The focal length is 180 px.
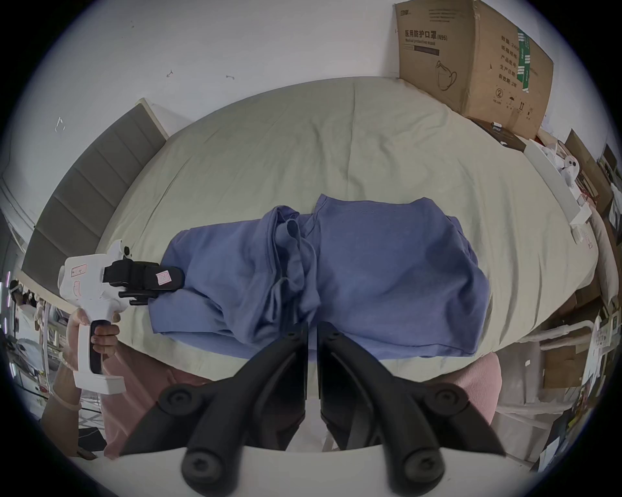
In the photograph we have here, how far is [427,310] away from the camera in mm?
141

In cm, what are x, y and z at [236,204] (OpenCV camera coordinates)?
(-12.3, -7.4, 28.6)

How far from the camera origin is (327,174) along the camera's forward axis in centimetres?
27.8

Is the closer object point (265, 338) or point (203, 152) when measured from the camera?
point (265, 338)

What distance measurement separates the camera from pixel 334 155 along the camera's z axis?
301mm

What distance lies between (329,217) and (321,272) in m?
0.066

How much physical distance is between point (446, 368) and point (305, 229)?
0.220 meters

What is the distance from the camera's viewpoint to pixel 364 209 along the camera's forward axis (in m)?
0.203

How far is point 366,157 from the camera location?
0.284m

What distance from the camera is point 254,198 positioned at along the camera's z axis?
28.4 cm

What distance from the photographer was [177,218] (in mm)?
312

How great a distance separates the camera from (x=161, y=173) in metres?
0.480

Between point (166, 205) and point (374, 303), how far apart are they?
479 mm

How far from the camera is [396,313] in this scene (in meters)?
0.147

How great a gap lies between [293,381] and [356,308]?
99mm

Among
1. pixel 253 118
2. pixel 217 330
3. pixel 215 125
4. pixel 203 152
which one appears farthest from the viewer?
pixel 215 125

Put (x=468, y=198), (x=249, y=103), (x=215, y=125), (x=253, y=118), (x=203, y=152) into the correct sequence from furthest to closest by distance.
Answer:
(x=249, y=103) → (x=215, y=125) → (x=253, y=118) → (x=203, y=152) → (x=468, y=198)

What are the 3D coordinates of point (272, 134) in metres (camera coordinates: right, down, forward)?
(-0.095, -0.284, 0.394)

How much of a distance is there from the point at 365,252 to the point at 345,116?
0.393 m

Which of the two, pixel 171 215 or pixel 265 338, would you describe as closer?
pixel 265 338

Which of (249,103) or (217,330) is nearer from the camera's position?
(217,330)

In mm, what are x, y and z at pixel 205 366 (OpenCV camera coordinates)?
(-130, 144, 171)

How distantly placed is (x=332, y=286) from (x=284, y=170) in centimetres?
22.9
